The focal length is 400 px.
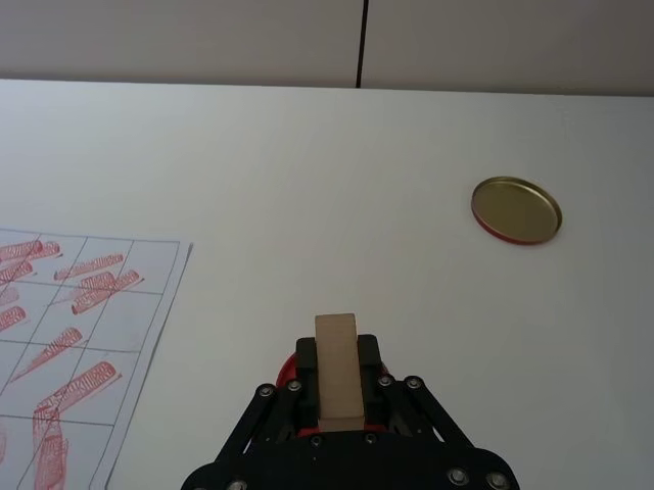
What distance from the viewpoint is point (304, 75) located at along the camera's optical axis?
1.300 feet

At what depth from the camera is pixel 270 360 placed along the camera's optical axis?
0.25 meters

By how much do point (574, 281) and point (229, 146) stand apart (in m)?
0.29

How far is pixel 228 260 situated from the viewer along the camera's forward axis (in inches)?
11.03

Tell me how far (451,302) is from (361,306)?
62 millimetres

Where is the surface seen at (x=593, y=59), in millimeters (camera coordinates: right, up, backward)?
(260, 183, -392)

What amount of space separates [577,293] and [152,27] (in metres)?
0.42

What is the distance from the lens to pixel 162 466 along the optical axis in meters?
0.21

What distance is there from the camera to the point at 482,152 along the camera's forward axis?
35.3 centimetres

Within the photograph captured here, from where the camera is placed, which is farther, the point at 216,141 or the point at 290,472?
the point at 216,141

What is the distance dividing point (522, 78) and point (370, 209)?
23.6cm

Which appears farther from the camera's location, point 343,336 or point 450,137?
point 450,137

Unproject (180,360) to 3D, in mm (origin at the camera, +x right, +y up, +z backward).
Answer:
(-90, -70, -242)

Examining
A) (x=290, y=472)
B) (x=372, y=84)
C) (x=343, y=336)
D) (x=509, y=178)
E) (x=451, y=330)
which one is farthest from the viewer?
(x=372, y=84)

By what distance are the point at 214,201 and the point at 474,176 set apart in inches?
8.42

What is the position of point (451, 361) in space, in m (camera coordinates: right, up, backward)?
(0.076, -0.073, -0.250)

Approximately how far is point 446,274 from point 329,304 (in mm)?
86

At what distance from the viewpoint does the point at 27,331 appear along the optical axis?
247 millimetres

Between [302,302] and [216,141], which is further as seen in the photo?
[216,141]

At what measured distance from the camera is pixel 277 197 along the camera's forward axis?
313mm

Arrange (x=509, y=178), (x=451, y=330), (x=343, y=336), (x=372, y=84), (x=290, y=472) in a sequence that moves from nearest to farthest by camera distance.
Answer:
(x=290, y=472)
(x=343, y=336)
(x=451, y=330)
(x=509, y=178)
(x=372, y=84)

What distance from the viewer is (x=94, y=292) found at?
0.26m

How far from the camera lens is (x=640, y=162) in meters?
0.36
